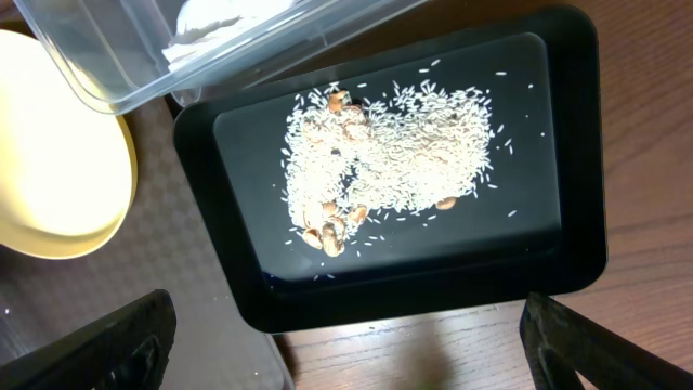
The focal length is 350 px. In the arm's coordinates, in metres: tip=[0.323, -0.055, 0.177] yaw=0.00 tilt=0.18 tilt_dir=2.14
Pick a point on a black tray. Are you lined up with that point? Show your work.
Black tray: pixel (492, 256)
Spot straight below the gripper: (368, 173)
Offset right in the image ≈ 0.101 m
Offset up in the image ≈ -0.067 m
Image right, in the arm's axes = (cos(yaw), sin(yaw)) = (cos(0.00), sin(0.00)) = (1.000, 0.000)
Image up, in the arm's axes = (-sin(yaw), cos(yaw)) = (0.000, 1.000)
Move = offset right × image right + offset up × image up = 0.101 × (1.000, 0.000) + (-0.067) × (0.000, 1.000) = (0.101, -0.067) m
Goal = tip + move = (0.323, -0.055) + (0.101, -0.067) = (0.424, -0.122) m
Length of the move = √(0.101² + (-0.067)²) = 0.121 m
Lined up (within 0.02 m)? 0.121 ≥ 0.02, so no
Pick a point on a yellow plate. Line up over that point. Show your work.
Yellow plate: pixel (68, 163)
Spot straight below the gripper: (368, 173)
Offset right in the image ≈ -0.259 m
Offset up in the image ≈ 0.002 m
Image right, in the arm's axes = (cos(yaw), sin(yaw)) = (cos(0.00), sin(0.00)) = (1.000, 0.000)
Image up, in the arm's axes = (-sin(yaw), cos(yaw)) = (0.000, 1.000)
Move = offset right × image right + offset up × image up = -0.259 × (1.000, 0.000) + 0.002 × (0.000, 1.000) = (-0.259, 0.002) m
Goal = tip + move = (0.323, -0.055) + (-0.259, 0.002) = (0.064, -0.053) m
Length of the move = √((-0.259)² + 0.002²) = 0.259 m
Already lined up (within 0.02 m)? 0.259 ≥ 0.02, so no
